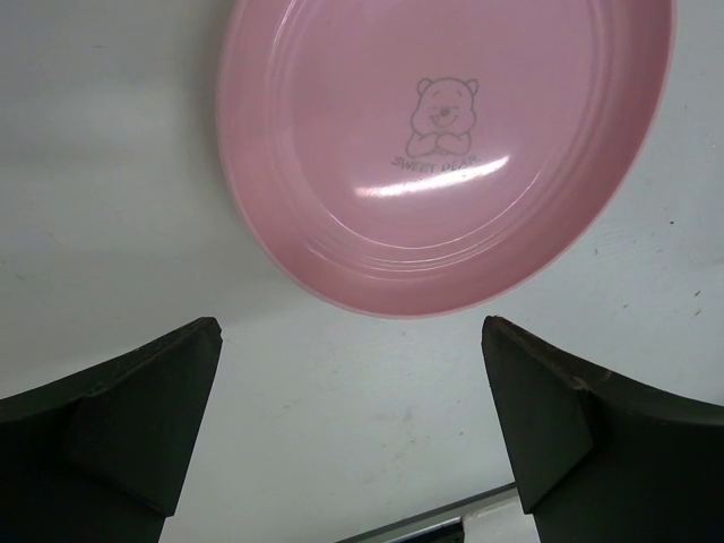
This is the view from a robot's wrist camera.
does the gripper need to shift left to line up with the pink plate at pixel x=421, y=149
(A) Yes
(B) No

B

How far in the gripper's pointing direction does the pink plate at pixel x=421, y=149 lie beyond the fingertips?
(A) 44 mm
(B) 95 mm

B

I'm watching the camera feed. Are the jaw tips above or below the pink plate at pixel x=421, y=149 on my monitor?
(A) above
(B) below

B

